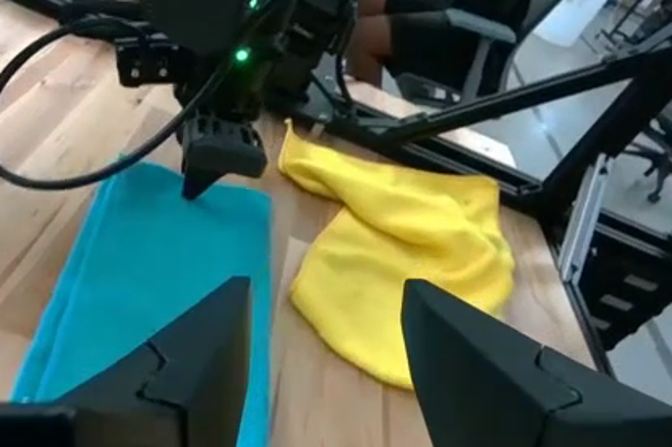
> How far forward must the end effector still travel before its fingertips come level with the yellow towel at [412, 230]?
14.4 inches in the pointing direction.
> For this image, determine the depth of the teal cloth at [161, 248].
Somewhere near 15.4 inches.
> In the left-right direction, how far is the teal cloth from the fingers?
That's 4.2 inches left.
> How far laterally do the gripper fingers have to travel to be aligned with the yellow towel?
It comes to 4.1 inches right.
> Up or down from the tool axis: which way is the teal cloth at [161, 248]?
In the gripper's frame, pointing straight at the teal cloth at [161, 248] requires the gripper to move down.
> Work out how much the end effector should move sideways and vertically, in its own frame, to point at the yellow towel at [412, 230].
Move the gripper 4.1 inches right and 5.1 inches down.
